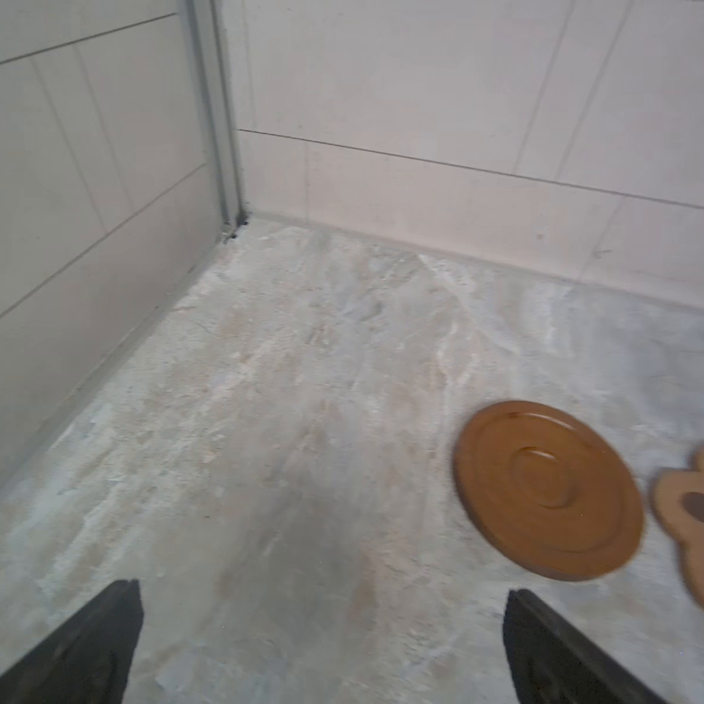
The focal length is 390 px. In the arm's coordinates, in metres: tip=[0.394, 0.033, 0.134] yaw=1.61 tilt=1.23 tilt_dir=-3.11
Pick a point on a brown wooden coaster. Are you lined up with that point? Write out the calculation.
Brown wooden coaster: pixel (544, 482)
Spot straight below the gripper: (323, 679)
Offset right in the image ≈ 0.138 m
Offset up in the image ≈ 0.093 m
Image right, in the arm's axes = (cos(yaw), sin(yaw)) = (cos(1.61), sin(1.61)) = (-0.039, 0.999)
Image up, in the arm's axes = (-sin(yaw), cos(yaw)) = (-0.999, -0.039)
Move = offset right × image right + offset up × image up = 0.138 × (-0.039, 0.999) + 0.093 × (-0.999, -0.039) = (-0.098, 0.134) m
Target = tip + move = (0.394, 0.033) + (-0.098, 0.134) = (0.296, 0.167) m
Length of the move = √((-0.098)² + 0.134²) = 0.166 m
Lined up (within 0.02 m)? 0.166 ≥ 0.02, so no
